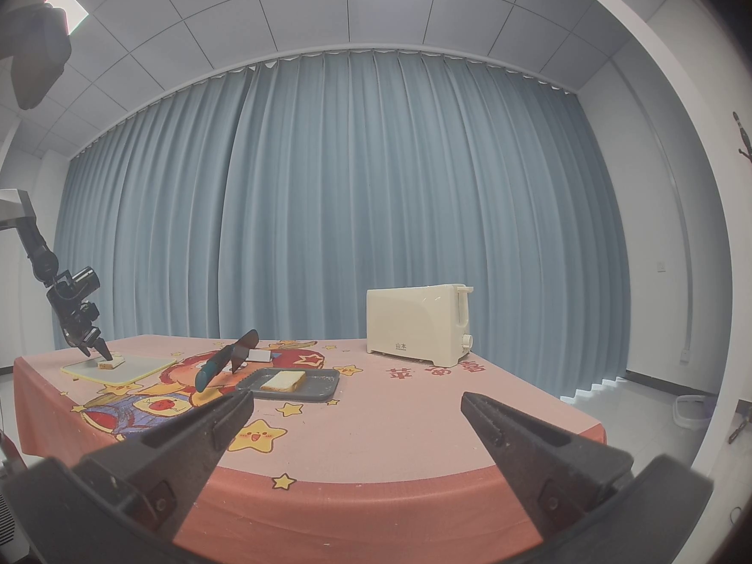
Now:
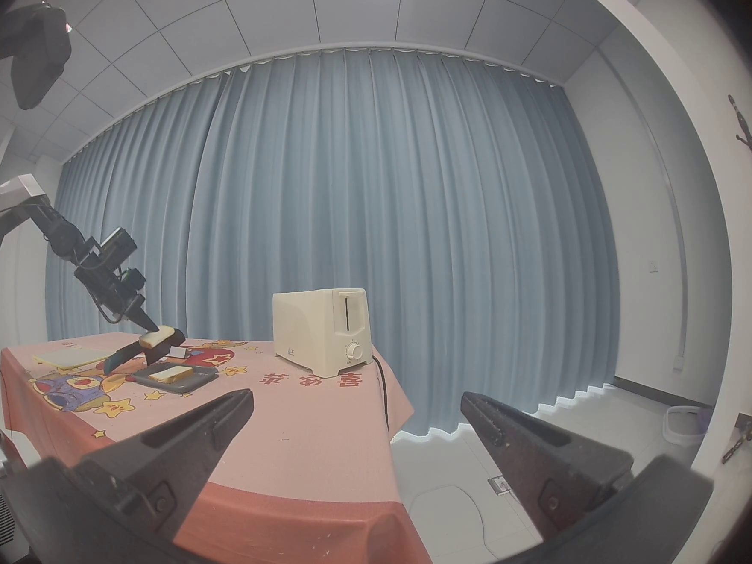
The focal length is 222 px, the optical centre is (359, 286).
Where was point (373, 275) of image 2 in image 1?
[412, 273]
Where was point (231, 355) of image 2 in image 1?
[319, 355]
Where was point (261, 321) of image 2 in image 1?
[300, 320]
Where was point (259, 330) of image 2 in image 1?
[298, 329]
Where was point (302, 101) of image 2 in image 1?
[335, 100]
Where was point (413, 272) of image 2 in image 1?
[451, 270]
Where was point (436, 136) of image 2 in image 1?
[467, 140]
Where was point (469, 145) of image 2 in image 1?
[497, 150]
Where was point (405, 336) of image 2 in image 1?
hidden
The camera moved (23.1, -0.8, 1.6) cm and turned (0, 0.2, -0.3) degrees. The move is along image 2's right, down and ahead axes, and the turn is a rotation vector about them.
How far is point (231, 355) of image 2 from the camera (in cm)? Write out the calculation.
Same point in image 1: (319, 355)
Lens distortion: too large to triangulate
Depth by eye ~ 52.2 cm
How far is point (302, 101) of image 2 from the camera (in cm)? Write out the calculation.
Same point in image 1: (335, 100)
Lens distortion: too large to triangulate
Depth by eye ~ 127.4 cm
